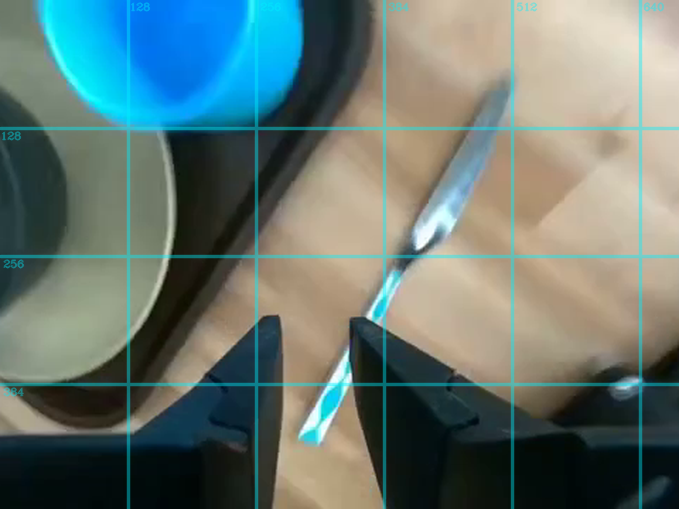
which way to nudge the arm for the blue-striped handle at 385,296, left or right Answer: Right, no doubt.
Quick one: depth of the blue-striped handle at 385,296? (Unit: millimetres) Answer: Depth: 261 millimeters.
